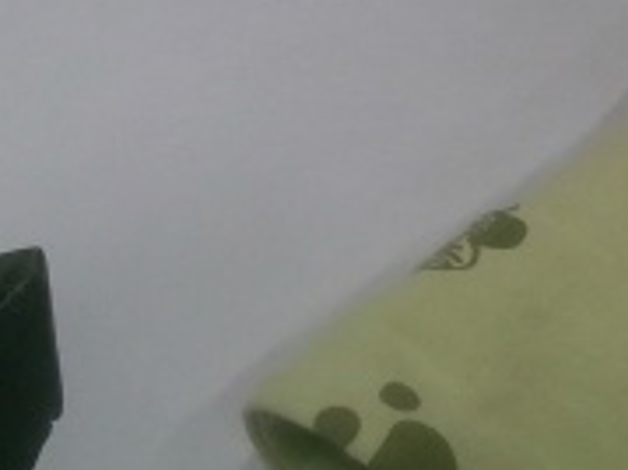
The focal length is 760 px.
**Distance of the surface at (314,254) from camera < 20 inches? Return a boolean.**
True

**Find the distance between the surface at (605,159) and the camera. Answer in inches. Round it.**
7 inches.

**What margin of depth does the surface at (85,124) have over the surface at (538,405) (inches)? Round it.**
4 inches.

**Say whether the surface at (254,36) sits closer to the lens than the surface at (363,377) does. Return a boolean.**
False

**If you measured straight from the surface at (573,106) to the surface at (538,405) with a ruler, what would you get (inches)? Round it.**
6 inches.

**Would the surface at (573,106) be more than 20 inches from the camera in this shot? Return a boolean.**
False

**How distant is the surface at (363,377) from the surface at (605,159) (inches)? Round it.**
3 inches.

